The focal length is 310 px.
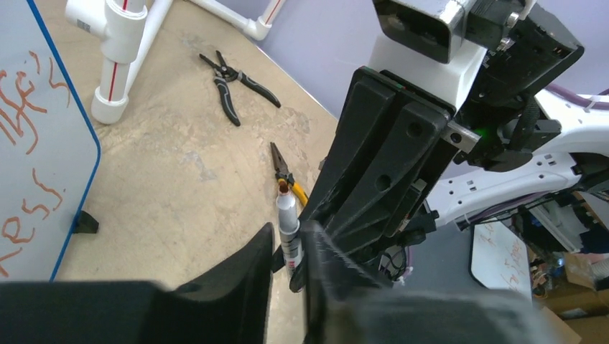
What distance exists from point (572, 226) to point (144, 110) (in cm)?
160.5

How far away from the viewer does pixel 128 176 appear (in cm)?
39.1

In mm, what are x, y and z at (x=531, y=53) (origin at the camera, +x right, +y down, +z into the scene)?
(134, -73, 184)

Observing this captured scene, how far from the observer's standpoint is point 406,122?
0.160 meters

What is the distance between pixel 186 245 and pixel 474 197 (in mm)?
405

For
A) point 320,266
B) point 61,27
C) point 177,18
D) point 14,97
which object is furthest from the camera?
point 177,18

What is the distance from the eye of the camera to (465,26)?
13.8 centimetres

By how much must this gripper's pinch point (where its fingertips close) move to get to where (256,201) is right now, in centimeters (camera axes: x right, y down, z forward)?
(-7.5, 1.7, 33.8)

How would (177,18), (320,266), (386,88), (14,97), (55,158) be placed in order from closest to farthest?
(320,266), (386,88), (14,97), (55,158), (177,18)

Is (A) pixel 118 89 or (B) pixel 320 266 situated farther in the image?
(A) pixel 118 89

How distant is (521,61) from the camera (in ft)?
0.621

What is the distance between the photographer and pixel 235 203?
18.24 inches

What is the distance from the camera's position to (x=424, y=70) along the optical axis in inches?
6.60

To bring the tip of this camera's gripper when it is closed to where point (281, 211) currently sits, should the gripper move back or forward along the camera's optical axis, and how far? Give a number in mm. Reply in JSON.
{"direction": "back", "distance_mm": 23}

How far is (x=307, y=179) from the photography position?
1.892ft

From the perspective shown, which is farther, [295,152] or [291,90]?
[291,90]

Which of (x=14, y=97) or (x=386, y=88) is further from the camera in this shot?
(x=14, y=97)

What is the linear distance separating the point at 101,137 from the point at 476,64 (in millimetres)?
426

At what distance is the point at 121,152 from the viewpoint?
400 mm

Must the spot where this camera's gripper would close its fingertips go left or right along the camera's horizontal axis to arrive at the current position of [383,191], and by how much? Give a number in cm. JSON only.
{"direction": "right", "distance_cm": 4.9}

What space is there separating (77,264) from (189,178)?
166mm

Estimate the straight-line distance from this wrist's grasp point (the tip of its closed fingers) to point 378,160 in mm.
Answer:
61

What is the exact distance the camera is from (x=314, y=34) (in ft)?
2.247

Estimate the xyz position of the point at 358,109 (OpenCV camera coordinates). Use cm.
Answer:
(2.8, -3.7, 17.2)

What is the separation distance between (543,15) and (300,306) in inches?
16.29

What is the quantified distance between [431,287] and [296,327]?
331mm

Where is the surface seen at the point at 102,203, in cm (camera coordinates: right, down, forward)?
(-24.3, 3.3, 35.8)
